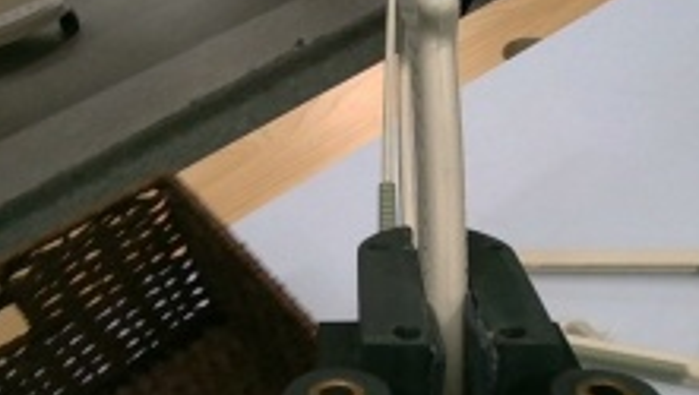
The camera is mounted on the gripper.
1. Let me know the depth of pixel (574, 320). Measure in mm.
394mm
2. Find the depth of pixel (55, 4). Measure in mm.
1770mm
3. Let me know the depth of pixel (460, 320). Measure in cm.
8.9cm
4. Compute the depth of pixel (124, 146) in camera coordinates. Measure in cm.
150.4cm
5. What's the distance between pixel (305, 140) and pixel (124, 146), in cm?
104.8cm
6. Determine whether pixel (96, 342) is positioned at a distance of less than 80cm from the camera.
yep
